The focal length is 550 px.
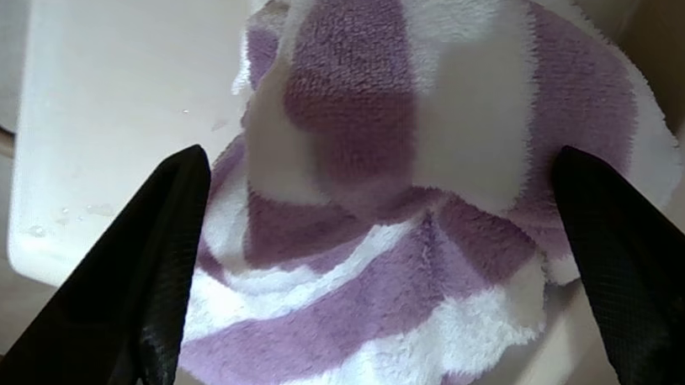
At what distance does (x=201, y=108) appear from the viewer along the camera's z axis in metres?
0.221

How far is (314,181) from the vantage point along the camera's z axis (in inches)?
5.68

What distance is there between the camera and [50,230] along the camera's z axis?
246mm

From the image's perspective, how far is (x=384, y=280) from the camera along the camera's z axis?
0.176 m

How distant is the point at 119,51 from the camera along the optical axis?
0.218 metres

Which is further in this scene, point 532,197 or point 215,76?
point 215,76

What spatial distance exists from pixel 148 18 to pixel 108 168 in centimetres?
6.7

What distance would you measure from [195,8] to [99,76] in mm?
51

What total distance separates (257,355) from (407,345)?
54mm

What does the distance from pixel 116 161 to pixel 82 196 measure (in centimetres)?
2.4

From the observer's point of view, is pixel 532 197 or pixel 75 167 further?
pixel 75 167

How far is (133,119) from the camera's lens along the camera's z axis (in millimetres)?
227

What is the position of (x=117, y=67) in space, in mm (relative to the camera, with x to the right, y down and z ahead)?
(-92, -51, 220)

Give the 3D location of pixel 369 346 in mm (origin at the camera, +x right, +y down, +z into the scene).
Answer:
(9, 52, 185)

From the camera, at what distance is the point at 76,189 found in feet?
0.783

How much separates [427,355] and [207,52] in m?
0.139

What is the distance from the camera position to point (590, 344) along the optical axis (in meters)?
0.174

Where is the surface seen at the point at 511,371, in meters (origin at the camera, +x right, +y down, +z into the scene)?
(0.058, 0.062, 0.190)

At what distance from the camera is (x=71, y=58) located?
22.0 cm

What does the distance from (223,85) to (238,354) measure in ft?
0.339

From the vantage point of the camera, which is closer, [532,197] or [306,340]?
[532,197]
